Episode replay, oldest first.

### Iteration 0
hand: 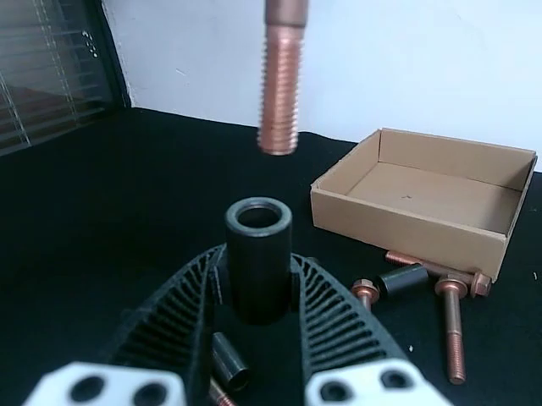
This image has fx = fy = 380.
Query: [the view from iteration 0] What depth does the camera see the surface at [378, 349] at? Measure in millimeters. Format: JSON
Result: {"estimate_mm": 84}

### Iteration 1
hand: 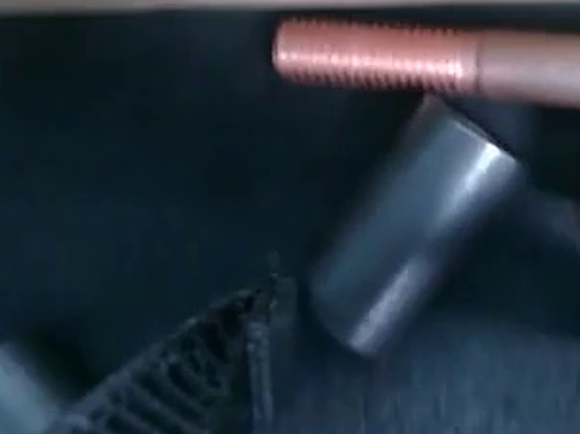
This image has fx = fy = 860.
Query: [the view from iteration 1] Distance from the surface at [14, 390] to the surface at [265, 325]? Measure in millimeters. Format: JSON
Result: {"estimate_mm": 46}
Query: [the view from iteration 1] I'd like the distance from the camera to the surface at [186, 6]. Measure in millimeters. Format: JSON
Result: {"estimate_mm": 131}
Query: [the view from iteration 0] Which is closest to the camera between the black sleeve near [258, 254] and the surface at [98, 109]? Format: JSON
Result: {"estimate": "black sleeve near [258, 254]"}
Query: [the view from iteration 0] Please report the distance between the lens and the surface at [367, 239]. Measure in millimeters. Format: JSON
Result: {"estimate_mm": 321}
